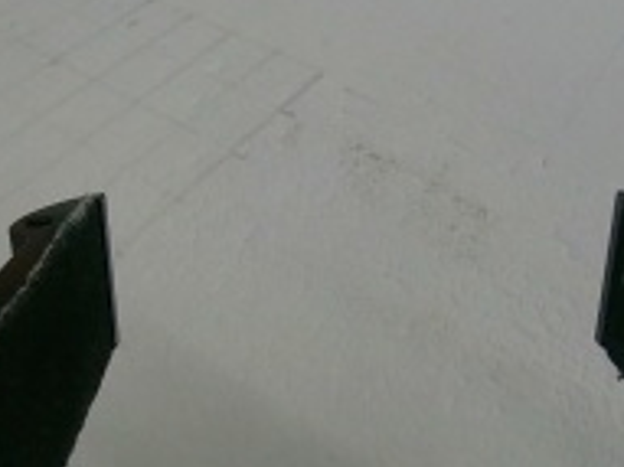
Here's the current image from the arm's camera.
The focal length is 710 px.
which of the point at column 426, row 191 and the point at column 279, row 47 does the camera see from farther away
Answer in a sentence.

That's the point at column 279, row 47.

which of the point at column 468, row 155 and the point at column 514, row 449 does the camera see from farther away
Answer in a sentence.

That's the point at column 468, row 155.

which of the point at column 266, row 181 and the point at column 468, row 334 does the camera see from farther away
Answer in a sentence.

That's the point at column 266, row 181.

Give me the depth of the point at column 135, row 458. [centimeters] Tell me briefly.

14.8 cm or so.

